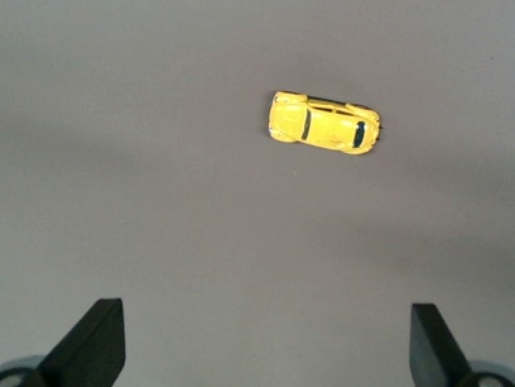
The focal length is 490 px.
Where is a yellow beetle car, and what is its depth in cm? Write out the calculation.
Location: (324, 121)
Edge pixels: (269, 113), (378, 134)
Size in the image = sqrt((378 - 269)^2 + (134 - 113)^2) = 111 px
Physical size ≈ 10.6 cm
Distance from the camera = focal length * physical size / size in the image = 490 * 10.6 / 111 = 46.8 cm
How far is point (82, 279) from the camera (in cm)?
54.8
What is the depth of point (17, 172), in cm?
52.3
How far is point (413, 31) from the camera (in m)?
0.460
